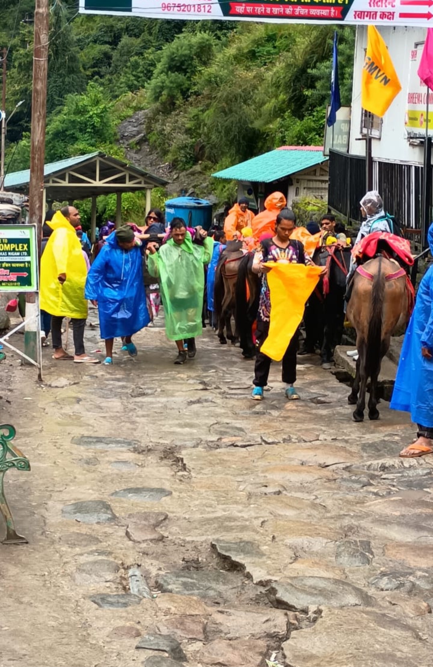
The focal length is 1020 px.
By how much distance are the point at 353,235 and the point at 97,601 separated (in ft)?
36.7

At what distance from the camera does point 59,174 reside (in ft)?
92.3

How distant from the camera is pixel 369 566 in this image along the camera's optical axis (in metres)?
5.61

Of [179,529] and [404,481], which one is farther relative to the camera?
[404,481]

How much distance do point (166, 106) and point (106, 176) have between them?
773 inches

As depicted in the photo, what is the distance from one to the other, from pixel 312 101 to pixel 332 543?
2995 cm

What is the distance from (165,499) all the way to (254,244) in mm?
7063

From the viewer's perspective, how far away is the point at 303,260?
33.0 ft

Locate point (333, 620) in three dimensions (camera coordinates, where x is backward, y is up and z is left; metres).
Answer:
(-4.78, -1.34, -0.55)

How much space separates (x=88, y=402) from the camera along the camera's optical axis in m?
10.1

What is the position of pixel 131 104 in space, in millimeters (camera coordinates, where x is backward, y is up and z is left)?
(-54875, 12304, 4553)

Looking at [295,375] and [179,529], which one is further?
[295,375]

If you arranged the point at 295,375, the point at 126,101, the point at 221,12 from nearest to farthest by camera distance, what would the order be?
the point at 221,12, the point at 295,375, the point at 126,101

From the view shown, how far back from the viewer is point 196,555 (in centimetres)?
581

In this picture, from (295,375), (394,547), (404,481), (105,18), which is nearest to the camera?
(394,547)

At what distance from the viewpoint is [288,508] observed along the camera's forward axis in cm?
665

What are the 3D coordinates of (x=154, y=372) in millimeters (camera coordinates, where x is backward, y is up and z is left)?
(-11867, -459, 724)

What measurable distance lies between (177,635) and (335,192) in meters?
15.2

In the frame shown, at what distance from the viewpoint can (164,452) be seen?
8180 millimetres

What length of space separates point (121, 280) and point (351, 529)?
656cm

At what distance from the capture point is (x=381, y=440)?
8602 millimetres

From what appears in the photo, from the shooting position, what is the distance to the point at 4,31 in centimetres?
6462

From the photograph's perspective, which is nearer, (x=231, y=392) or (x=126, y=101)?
(x=231, y=392)
